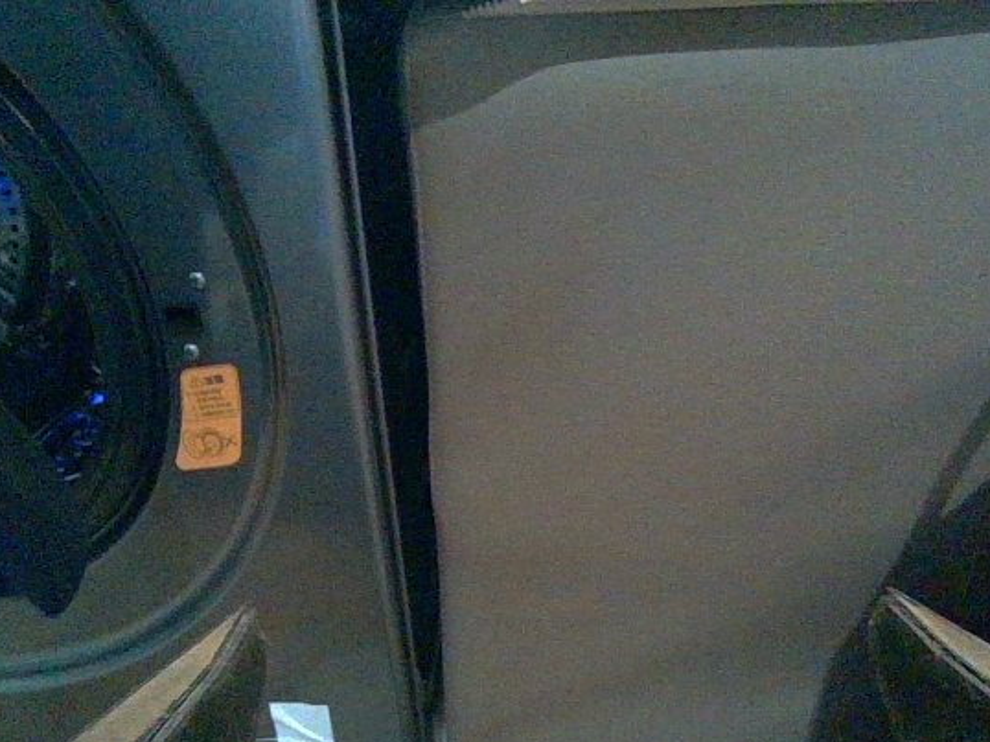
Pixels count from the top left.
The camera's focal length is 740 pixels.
the washing machine depth estimate (centimeters): 38.6
the orange sticker depth estimate (centimeters): 40.5
the orange sticker width across (centimeters): 3.5
Euclidean the orange sticker seen at x=208, y=418–the washing machine seen at x=300, y=369 (centimeters): 6.5
